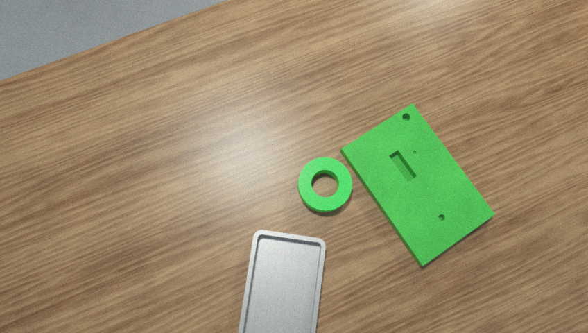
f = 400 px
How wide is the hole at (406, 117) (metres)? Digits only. 0.010
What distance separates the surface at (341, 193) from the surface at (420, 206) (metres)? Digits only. 0.093
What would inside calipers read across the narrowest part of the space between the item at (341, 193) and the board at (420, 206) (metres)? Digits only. 0.010
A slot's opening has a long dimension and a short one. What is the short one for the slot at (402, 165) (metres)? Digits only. 0.013
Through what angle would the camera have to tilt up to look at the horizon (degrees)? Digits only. 78
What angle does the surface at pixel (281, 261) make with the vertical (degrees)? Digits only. 90
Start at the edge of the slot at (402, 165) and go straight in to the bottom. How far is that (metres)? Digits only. 0.012
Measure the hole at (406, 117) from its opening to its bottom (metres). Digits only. 0.012
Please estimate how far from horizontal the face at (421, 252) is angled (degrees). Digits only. 0
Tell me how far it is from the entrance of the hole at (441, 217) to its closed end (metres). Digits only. 0.009
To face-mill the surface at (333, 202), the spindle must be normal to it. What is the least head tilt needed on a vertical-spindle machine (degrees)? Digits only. 0
